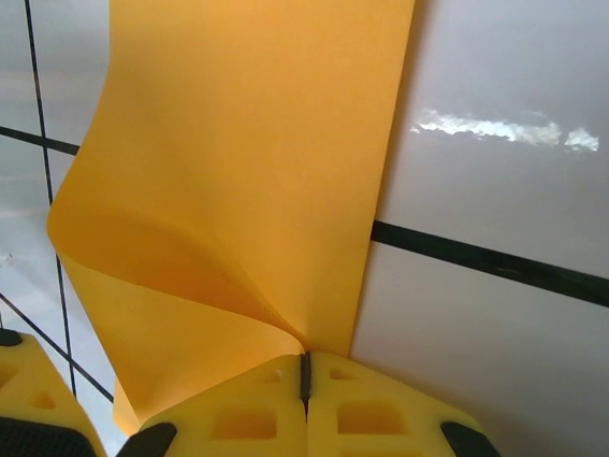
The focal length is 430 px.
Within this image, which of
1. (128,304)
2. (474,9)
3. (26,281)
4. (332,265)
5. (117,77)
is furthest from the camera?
(26,281)

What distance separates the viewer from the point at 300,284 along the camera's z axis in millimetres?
93

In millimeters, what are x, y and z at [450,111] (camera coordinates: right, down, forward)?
(23, -18, 66)

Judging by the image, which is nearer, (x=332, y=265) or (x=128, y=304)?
(x=332, y=265)

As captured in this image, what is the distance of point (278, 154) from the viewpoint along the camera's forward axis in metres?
0.088

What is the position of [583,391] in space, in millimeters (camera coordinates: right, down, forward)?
(41, 24, 63)

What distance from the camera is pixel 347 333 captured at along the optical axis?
0.089 metres

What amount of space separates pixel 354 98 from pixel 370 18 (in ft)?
0.043

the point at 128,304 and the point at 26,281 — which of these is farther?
the point at 26,281

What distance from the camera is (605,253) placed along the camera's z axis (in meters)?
0.058

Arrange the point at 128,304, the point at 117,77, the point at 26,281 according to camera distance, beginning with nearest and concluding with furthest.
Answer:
the point at 117,77 → the point at 128,304 → the point at 26,281

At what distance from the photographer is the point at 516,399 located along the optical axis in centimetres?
7.0

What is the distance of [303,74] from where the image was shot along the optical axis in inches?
3.16

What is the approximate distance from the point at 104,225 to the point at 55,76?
58 mm

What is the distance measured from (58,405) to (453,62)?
100 mm

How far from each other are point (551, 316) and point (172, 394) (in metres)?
0.117

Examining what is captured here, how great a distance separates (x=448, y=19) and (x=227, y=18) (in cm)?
4.7

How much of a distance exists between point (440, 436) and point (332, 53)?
64 millimetres

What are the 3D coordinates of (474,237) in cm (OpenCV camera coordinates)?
(2.7, 0.1, 6.8)

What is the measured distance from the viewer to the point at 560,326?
0.063 meters

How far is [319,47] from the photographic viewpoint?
77 millimetres

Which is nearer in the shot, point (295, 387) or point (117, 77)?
point (295, 387)

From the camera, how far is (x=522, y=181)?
6.2cm
